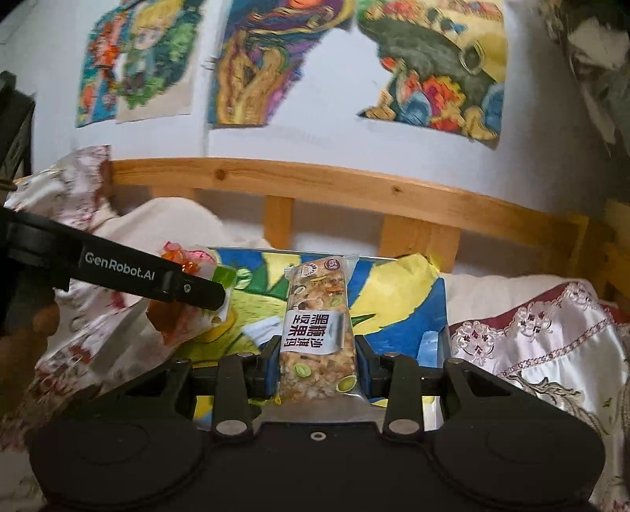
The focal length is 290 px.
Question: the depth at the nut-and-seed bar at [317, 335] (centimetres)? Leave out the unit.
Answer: 13.1

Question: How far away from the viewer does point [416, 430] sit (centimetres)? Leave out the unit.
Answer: 5.4

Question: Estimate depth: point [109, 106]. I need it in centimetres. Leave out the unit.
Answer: 52.7

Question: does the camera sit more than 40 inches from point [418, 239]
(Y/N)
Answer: N

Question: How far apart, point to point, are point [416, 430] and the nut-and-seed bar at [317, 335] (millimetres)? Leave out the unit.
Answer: 80

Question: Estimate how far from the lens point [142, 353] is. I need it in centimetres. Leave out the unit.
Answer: 27.7

